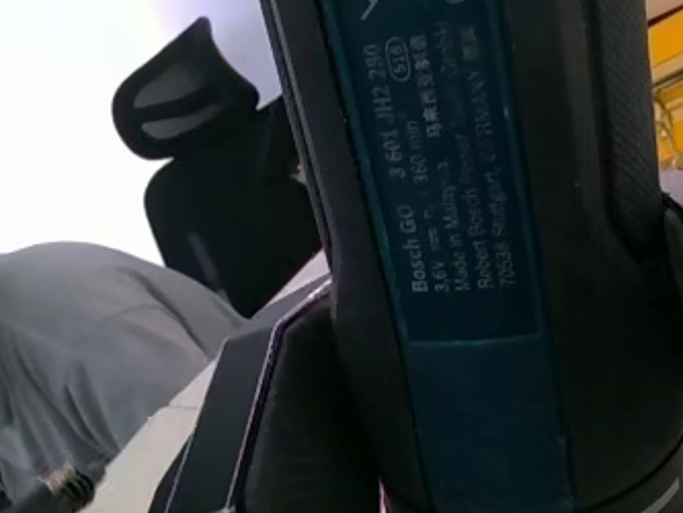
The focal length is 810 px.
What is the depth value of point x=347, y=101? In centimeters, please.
6.5 centimeters
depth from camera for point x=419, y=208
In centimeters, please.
6.6 centimeters
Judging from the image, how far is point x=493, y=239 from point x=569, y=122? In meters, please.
0.011 meters
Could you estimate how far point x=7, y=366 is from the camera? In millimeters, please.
972 millimeters
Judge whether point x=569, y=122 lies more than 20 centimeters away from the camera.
No
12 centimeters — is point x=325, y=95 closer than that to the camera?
Yes
